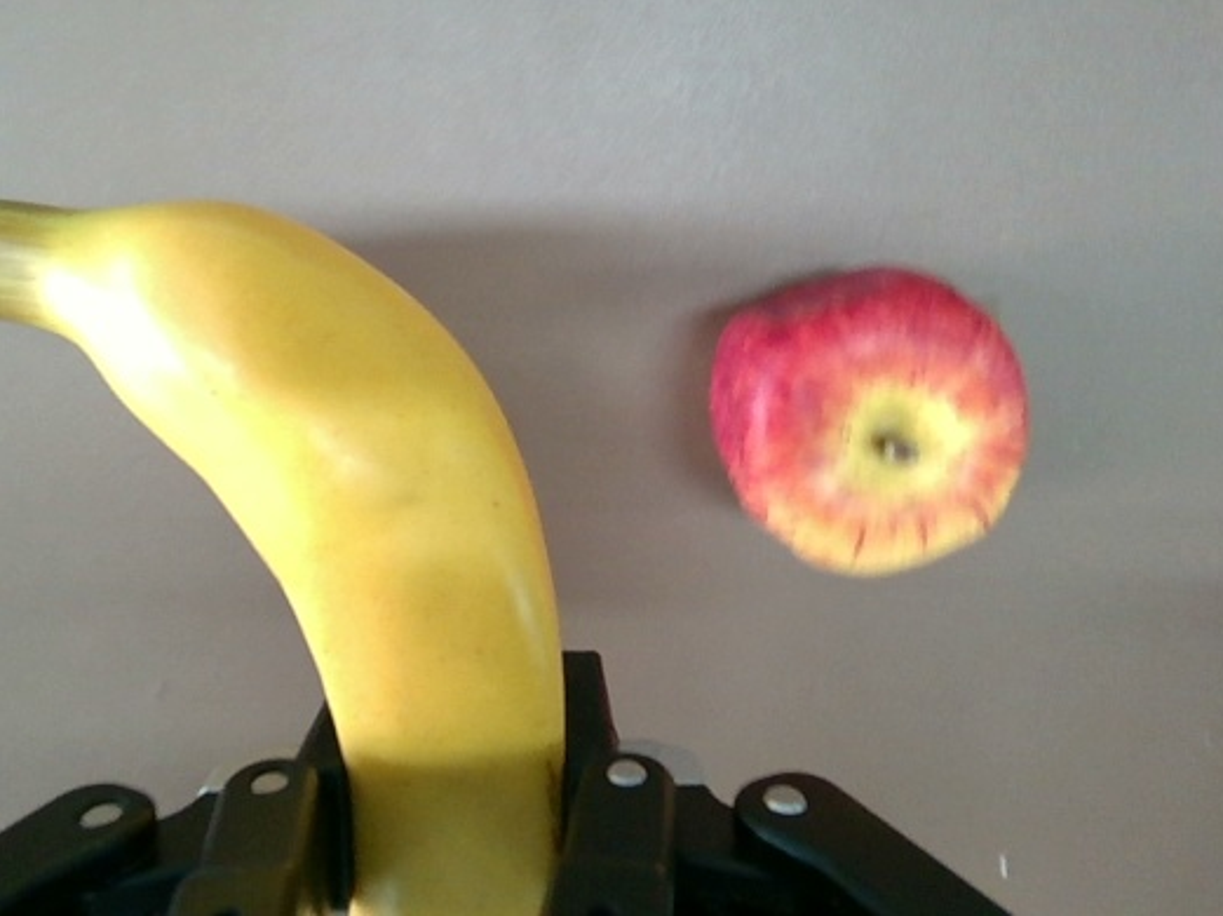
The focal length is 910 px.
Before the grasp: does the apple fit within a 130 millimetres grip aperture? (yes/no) yes
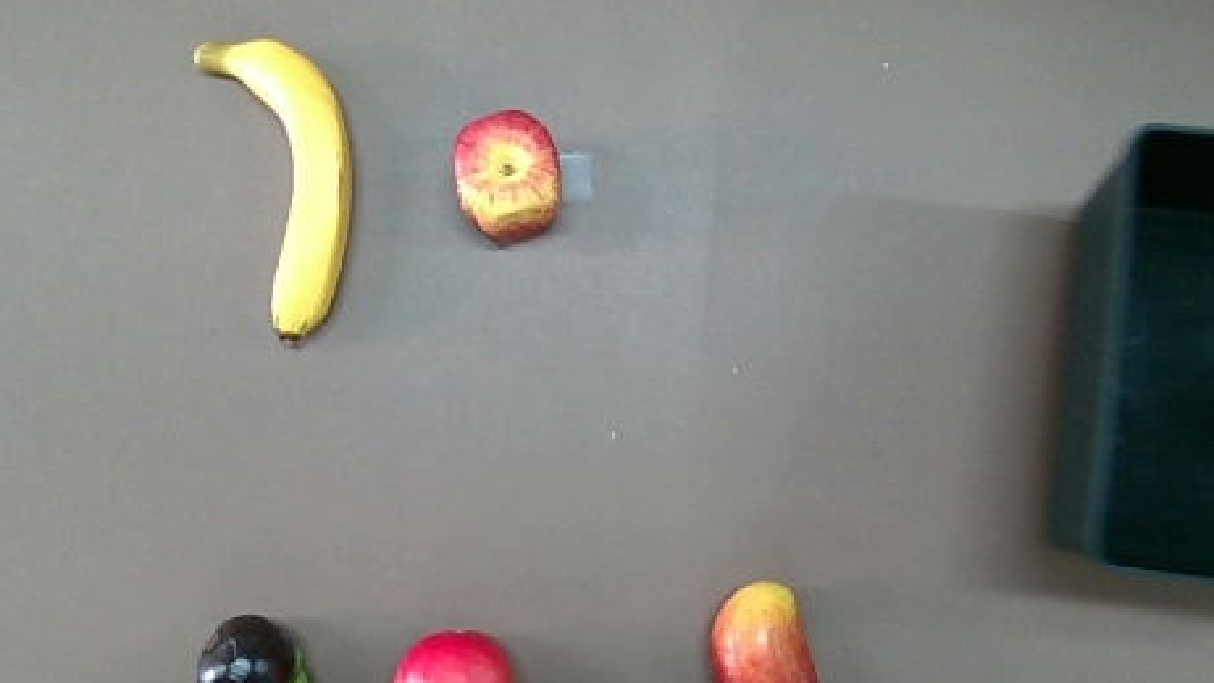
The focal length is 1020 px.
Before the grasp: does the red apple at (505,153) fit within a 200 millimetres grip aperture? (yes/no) yes
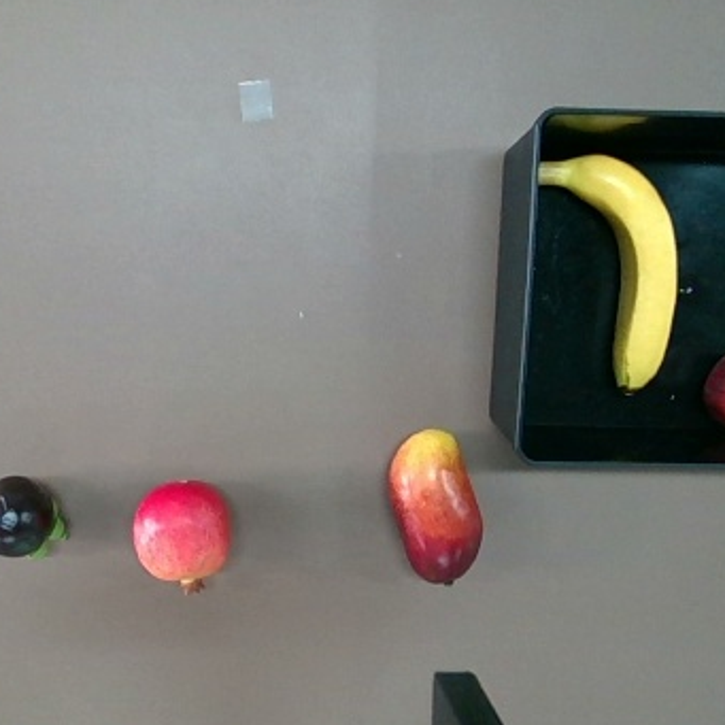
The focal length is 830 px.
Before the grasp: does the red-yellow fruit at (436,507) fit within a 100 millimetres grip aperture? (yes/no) yes
